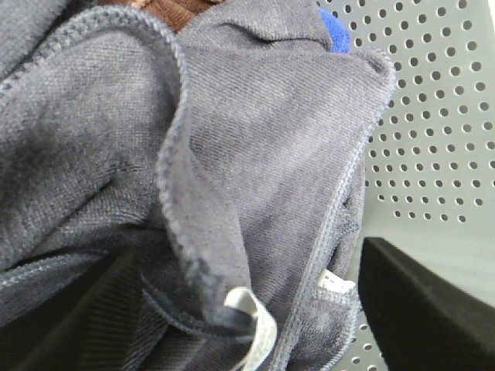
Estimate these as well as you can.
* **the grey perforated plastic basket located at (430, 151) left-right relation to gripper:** Right.
